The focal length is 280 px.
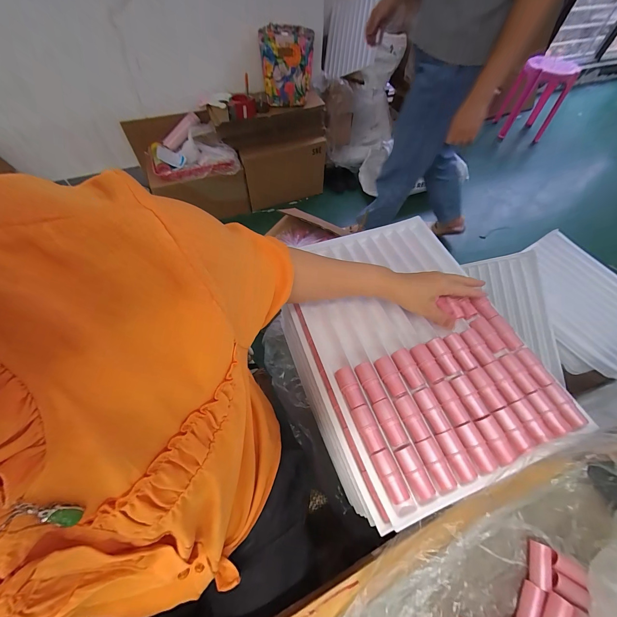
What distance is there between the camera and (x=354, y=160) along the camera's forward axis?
1.94m

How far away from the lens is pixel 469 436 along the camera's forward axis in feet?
1.17

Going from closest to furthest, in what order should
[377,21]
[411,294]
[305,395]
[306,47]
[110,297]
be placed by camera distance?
[110,297]
[411,294]
[305,395]
[377,21]
[306,47]

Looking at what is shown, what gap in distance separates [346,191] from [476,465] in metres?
1.78

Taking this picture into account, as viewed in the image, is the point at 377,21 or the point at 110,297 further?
the point at 377,21

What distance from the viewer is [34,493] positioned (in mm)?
142

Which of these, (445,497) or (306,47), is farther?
(306,47)

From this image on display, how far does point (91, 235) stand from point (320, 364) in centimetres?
34.6

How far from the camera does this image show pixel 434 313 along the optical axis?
0.42 m

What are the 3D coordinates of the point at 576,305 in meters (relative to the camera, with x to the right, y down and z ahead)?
(0.915, -0.011, 0.945)

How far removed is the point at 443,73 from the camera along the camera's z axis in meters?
0.83

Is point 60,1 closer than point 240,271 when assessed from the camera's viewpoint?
No

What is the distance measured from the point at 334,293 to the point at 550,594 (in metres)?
0.44

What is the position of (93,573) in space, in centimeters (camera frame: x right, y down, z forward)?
(-15.0, 18.5, 19.3)

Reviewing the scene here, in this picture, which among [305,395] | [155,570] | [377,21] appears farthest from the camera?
[377,21]

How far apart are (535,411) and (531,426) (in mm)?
23

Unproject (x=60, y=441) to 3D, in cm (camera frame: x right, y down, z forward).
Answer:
(-12.6, 6.7, 14.1)

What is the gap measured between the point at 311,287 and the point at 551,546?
45.1 centimetres

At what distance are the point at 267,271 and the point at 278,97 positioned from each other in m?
1.43

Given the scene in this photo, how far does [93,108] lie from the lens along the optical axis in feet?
4.39

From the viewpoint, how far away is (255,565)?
39.1cm

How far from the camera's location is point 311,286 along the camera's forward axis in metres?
0.44

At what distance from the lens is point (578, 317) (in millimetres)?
921
